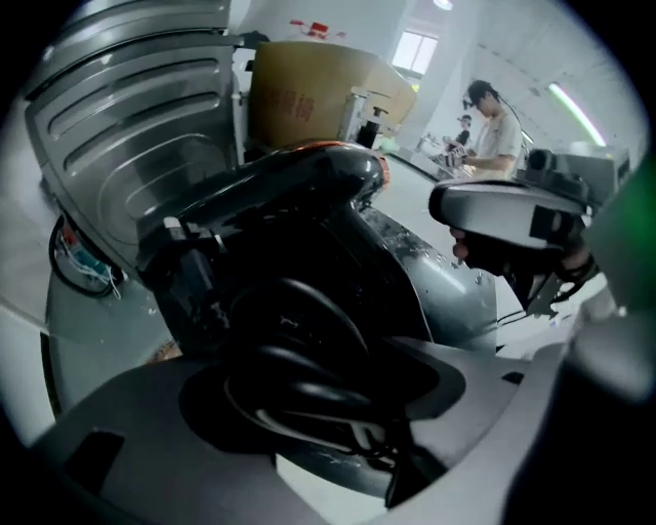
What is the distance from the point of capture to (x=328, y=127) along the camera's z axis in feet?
1.24

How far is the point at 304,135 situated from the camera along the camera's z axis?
453 millimetres

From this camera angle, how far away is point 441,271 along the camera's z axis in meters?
0.18

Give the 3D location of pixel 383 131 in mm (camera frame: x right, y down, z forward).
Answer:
(186, -427, 404)

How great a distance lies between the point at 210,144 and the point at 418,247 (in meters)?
0.57

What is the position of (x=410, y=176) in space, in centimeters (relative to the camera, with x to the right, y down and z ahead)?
(26.3, -26.9, 41.9)

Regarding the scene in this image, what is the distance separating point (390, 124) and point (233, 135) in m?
0.45

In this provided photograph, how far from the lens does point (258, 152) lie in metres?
0.68

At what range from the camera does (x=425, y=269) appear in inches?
6.95

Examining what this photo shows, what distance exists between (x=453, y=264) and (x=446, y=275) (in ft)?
0.11

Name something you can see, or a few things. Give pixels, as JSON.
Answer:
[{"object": "black hair dryer", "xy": [298, 206]}]

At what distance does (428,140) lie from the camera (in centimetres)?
100.8

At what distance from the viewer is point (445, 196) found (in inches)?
2.71

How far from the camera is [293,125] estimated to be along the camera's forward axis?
1.483ft
